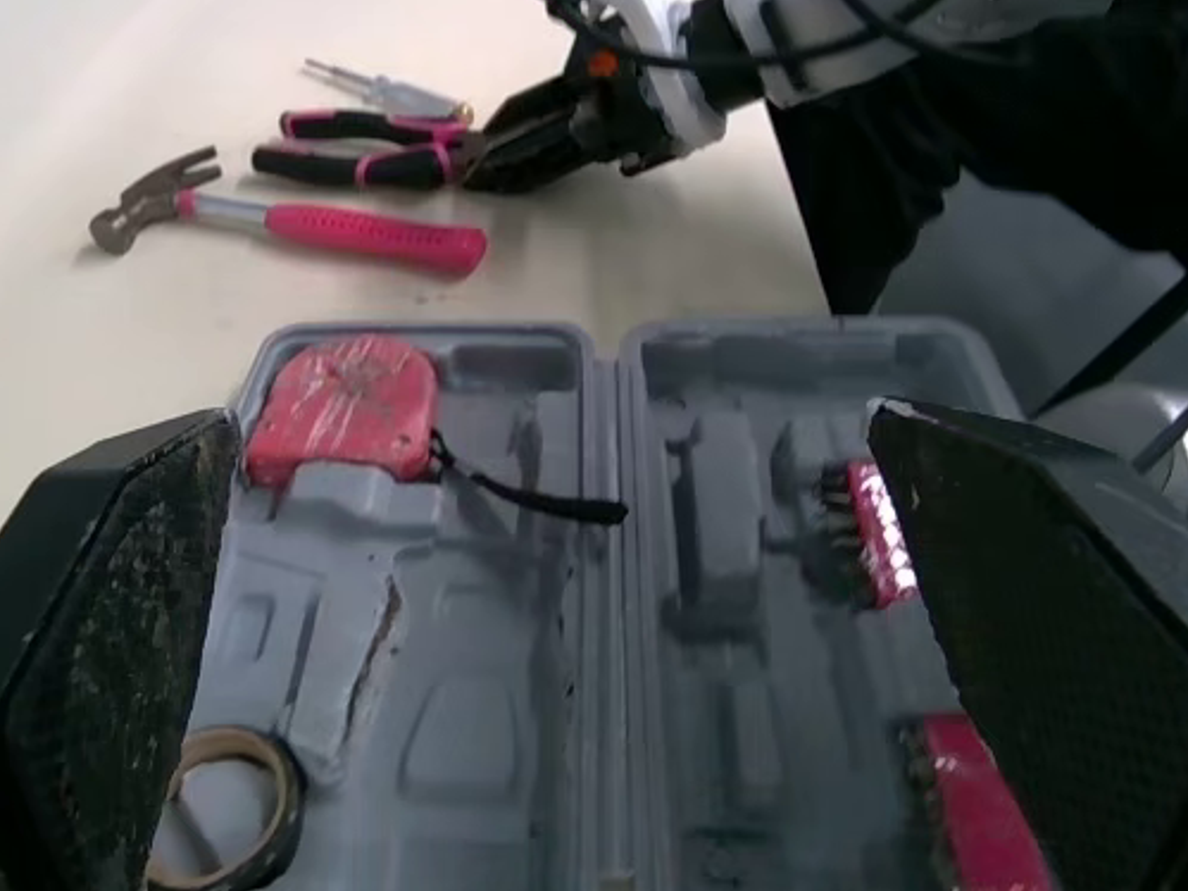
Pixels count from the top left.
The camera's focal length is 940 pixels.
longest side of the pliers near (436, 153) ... 4.3 in
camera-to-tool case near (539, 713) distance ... 8.8 in
